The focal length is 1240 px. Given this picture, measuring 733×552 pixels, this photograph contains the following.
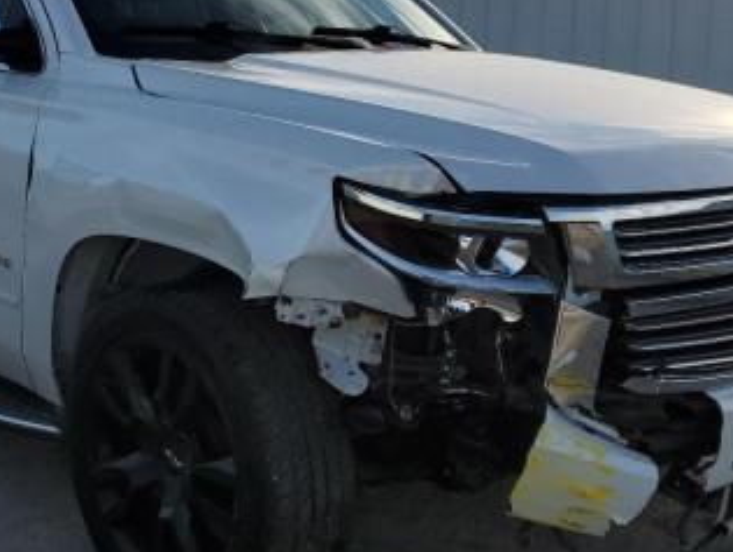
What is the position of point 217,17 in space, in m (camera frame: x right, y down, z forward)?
(-0.45, -0.78, 3.69)

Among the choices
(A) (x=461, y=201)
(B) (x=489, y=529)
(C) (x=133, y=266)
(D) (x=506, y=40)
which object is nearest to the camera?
(A) (x=461, y=201)

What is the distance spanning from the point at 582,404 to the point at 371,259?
21.1 inches

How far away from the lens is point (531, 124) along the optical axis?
2816mm

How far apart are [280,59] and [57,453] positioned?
1.79 metres

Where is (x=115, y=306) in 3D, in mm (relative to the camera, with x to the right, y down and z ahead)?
(-637, 77, 3108)

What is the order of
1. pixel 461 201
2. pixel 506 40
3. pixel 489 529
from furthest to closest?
1. pixel 506 40
2. pixel 489 529
3. pixel 461 201

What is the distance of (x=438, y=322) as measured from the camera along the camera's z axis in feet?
8.55

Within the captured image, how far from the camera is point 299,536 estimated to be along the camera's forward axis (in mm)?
2832

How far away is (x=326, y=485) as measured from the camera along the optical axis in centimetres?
283

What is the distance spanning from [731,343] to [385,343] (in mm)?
826

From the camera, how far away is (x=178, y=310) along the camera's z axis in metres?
2.92

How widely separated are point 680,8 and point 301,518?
23.8 feet

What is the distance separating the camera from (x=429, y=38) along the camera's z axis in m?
4.26

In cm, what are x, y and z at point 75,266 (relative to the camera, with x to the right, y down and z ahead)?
(-80, -2, 336)

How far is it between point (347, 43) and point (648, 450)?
5.50 feet

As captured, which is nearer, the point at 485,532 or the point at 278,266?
the point at 278,266

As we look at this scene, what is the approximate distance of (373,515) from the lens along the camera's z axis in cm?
399

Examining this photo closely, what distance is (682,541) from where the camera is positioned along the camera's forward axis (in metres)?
3.01

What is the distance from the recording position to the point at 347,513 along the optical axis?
2884 millimetres

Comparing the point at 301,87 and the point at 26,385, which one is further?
the point at 26,385

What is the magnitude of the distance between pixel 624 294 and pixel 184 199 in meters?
1.02
